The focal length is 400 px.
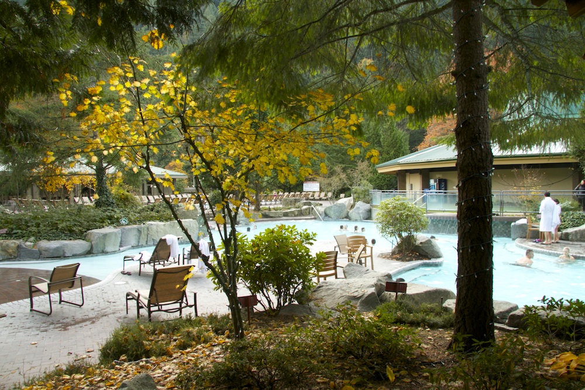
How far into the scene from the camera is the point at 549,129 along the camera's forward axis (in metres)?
5.32

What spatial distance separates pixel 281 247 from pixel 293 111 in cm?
188

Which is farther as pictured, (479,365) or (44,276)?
(44,276)

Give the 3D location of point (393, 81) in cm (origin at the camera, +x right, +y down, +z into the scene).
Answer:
(122, -137, 487)

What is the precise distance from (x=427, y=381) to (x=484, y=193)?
61.8 inches

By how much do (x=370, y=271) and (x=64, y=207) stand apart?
13.0m

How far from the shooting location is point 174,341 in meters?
4.80

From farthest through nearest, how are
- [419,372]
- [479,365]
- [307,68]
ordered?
[307,68]
[419,372]
[479,365]

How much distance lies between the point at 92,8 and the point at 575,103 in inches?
213

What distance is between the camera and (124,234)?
1414 centimetres

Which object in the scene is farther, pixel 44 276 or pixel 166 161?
pixel 166 161

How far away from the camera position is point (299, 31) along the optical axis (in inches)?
171

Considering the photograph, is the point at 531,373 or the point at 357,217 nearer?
the point at 531,373

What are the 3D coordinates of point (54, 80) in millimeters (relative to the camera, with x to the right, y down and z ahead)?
(-2637, -1269, 4469)

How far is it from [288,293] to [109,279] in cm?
529

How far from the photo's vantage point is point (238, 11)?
4.29m

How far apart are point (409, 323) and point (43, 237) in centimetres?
1235

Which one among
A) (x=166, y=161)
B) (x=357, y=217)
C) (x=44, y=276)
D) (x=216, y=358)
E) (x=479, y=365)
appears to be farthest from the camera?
(x=166, y=161)

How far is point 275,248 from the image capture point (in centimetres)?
545

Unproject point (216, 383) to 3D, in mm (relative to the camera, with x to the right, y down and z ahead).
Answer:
(-553, 1379, 2947)

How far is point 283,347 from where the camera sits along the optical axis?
3318 mm

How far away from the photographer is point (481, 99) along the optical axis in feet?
11.4

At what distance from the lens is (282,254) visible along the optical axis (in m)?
5.42
